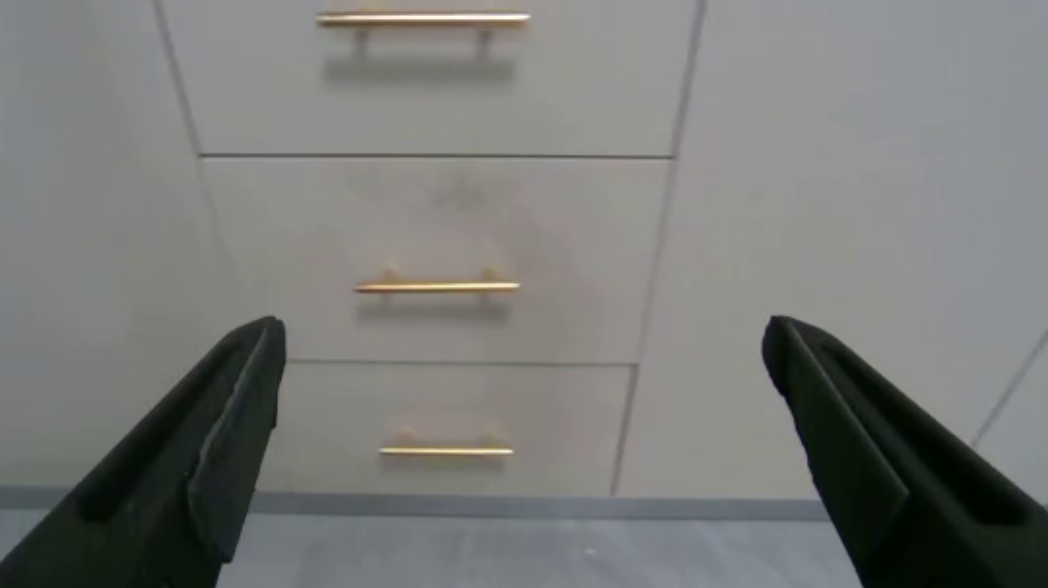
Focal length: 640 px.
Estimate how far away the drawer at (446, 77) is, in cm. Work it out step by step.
Real size ≈ 37.1 cm
Edges: (183, 77), (682, 77)
Size in pixels = 682 - 183 = 499 px
Depth = focal length × real size / size in pixels = 640 × 37.1 / 499 = 47.6 cm
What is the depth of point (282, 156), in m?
0.512
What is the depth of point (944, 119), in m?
0.476
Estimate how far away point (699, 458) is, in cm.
69.9
